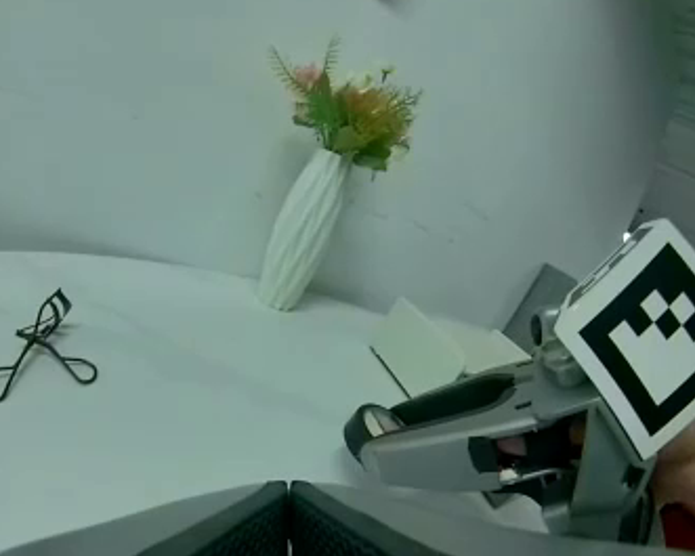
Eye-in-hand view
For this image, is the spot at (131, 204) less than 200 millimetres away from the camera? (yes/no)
no
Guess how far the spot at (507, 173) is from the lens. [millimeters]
The camera is 724 millimetres from the spot at (507, 173).
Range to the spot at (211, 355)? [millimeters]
Approximately 262 millimetres.
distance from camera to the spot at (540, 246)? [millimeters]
Around 990 millimetres.
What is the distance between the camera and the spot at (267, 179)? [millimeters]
430 millimetres from the camera.
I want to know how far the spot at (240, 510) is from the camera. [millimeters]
Roughly 73 millimetres from the viewpoint.
